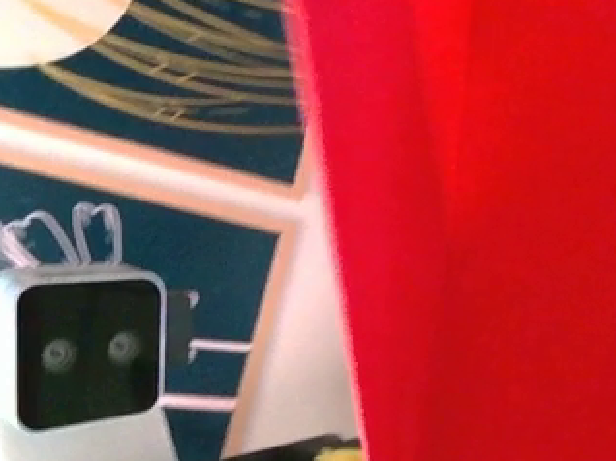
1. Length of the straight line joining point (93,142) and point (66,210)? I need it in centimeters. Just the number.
6.1
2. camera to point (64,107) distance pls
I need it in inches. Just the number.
25.6
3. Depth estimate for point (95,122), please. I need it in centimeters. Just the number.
65.6
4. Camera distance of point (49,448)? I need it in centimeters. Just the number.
21.6
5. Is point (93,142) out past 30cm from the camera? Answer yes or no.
Yes.
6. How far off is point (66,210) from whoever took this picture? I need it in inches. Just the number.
25.9
